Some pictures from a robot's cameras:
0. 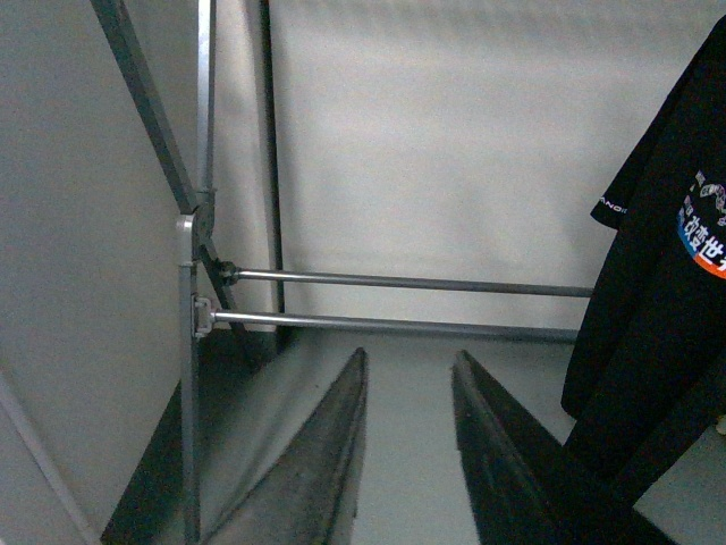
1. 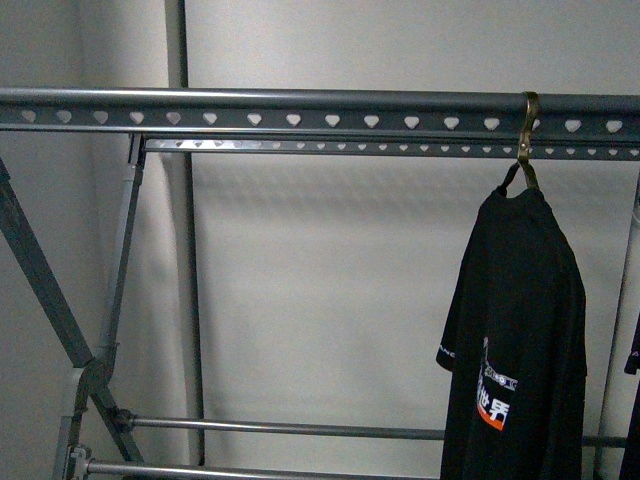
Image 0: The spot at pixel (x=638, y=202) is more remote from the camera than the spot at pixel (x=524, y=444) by 700 mm.
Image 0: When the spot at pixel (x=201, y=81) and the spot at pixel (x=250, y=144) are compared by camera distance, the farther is the spot at pixel (x=250, y=144).
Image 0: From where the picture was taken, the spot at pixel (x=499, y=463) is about 74 mm away.
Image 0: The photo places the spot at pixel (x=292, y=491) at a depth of 61 mm.
